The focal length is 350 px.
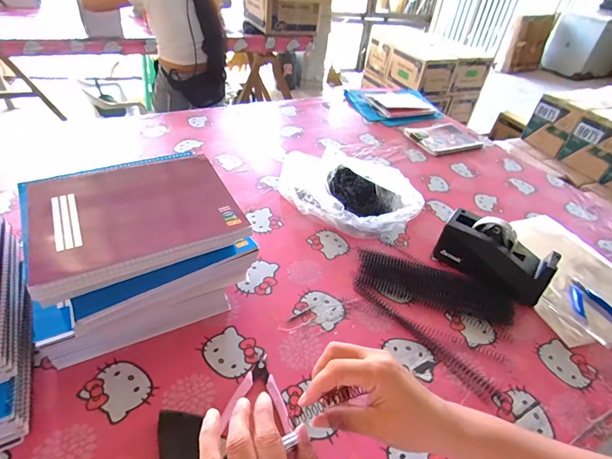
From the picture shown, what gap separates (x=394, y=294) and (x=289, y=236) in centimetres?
24.3

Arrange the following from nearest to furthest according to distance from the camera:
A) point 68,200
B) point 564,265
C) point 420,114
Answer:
1. point 68,200
2. point 564,265
3. point 420,114

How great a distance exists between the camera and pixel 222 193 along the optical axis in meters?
0.522

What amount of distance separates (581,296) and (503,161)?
0.543m

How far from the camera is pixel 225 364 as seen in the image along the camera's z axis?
51.8 cm

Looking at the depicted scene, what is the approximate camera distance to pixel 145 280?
47.9 centimetres

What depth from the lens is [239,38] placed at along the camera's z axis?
192.3 centimetres

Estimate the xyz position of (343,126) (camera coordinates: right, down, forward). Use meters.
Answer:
(0.135, -0.373, 1.269)

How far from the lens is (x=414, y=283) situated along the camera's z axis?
65.2 cm

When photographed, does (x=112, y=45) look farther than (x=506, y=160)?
Yes

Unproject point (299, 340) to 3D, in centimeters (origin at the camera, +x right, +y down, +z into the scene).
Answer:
(-1.0, 17.7, 55.8)

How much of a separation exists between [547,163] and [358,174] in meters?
1.736

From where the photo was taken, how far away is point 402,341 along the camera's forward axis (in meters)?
0.575

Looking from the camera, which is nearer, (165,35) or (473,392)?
(473,392)

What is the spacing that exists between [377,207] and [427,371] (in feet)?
1.218

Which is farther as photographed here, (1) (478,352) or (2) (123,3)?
(2) (123,3)

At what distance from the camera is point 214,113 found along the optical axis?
116.1cm

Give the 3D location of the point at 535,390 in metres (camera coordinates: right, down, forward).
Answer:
(0.348, 0.245, 0.533)

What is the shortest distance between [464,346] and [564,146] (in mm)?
2163

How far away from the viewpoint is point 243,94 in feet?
7.586

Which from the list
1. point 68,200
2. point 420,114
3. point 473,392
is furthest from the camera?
point 420,114

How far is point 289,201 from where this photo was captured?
2.641 ft

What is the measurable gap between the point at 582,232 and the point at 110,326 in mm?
1005
